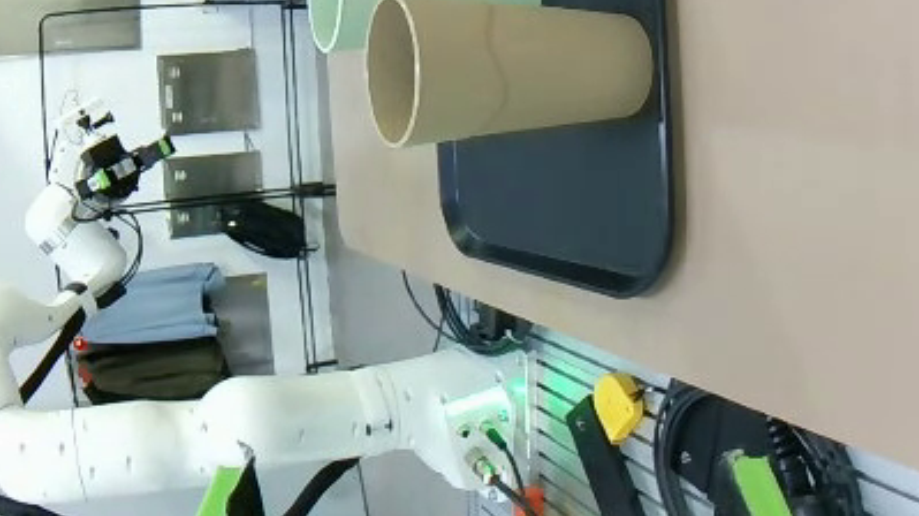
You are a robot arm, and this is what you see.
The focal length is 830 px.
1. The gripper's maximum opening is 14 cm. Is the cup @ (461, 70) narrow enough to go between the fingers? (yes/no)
yes
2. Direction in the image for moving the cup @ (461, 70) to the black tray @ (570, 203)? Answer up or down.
down
